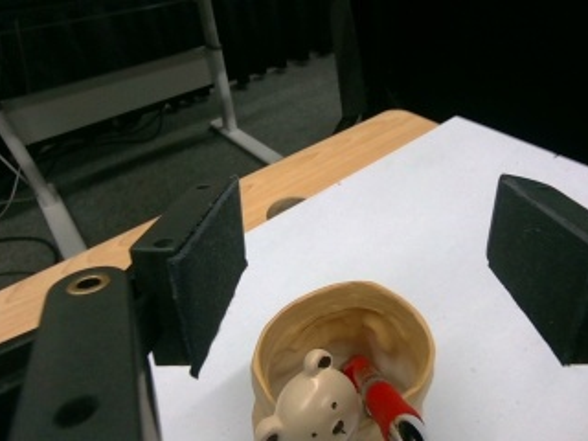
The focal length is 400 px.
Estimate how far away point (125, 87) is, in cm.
145.9
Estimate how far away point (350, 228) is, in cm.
33.9
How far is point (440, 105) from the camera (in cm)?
114.8
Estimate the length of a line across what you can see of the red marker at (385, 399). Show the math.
Real span ≈ 1.0 cm
Edges: (369, 410), (397, 393)
Span in pixels = √((397 - 369)² + (410 - 393)²) = 33 px
